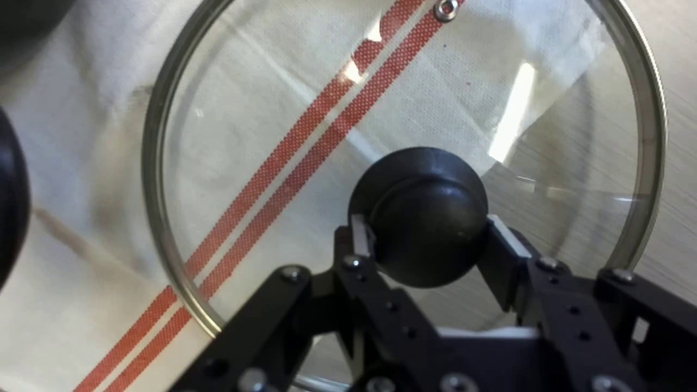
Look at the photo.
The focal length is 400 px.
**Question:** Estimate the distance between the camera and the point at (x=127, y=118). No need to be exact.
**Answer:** Approx. 206 millimetres.

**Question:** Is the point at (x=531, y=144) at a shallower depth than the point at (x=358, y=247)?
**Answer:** No.

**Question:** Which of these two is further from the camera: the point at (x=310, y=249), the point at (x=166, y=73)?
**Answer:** The point at (x=310, y=249).

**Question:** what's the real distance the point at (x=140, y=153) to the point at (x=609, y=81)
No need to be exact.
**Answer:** Approx. 247 millimetres.

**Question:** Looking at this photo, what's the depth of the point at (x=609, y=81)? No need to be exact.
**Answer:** Approx. 206 millimetres.

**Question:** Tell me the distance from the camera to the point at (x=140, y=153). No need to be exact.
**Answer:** Approx. 212 millimetres.

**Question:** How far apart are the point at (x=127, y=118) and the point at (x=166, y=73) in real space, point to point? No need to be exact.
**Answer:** Approx. 41 millimetres.

